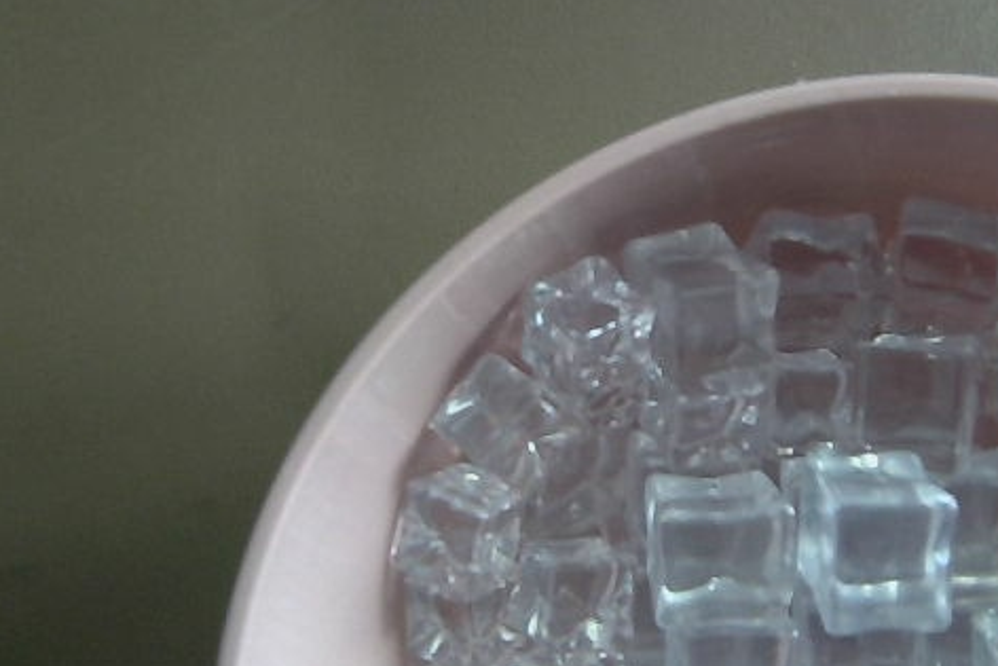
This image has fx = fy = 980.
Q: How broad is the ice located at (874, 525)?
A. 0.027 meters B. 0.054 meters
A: A
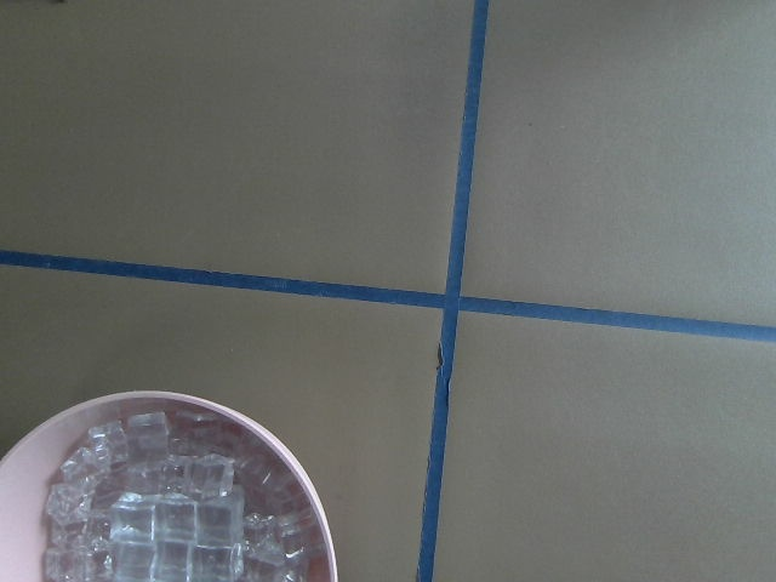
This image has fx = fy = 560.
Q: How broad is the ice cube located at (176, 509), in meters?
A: 0.023 meters.
